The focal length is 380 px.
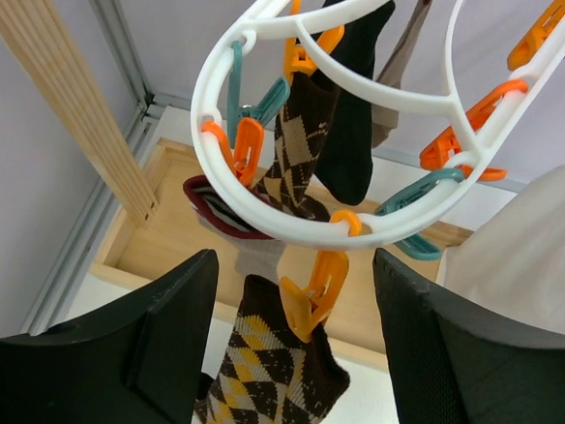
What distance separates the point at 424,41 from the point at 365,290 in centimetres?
36.6

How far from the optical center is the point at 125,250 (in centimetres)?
58.2

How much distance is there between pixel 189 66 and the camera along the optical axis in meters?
0.651

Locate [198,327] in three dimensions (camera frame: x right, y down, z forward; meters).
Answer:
(-0.027, 0.038, 0.124)

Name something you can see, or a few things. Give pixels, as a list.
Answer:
- orange clip (310, 295)
- hanger (209, 82)

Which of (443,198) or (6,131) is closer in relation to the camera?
(443,198)

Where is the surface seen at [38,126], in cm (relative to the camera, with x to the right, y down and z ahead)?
(-32.5, -11.4, 50.2)

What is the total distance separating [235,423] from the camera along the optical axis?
254 millimetres

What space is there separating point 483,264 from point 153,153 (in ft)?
1.692

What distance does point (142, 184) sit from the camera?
53.5cm

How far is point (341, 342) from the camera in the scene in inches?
19.87

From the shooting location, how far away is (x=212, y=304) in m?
0.146

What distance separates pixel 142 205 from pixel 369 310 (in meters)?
0.373

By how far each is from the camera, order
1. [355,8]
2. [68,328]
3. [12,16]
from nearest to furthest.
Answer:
[68,328] → [355,8] → [12,16]

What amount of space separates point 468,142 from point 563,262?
1.039 feet

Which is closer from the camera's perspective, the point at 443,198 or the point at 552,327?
the point at 443,198

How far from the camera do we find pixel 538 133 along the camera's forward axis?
1.927ft

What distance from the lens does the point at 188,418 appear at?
4.48 inches
